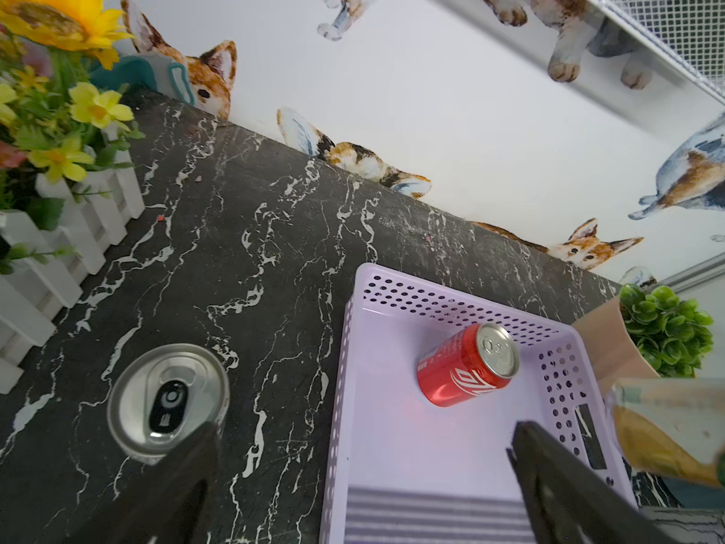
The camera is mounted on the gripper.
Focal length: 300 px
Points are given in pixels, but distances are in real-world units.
line length point (100, 151) to point (433, 259): 42.4 centimetres
closest between point (294, 484) and point (138, 407): Point (138, 407)
deeper object, point (384, 450) vs point (100, 151): Point (384, 450)
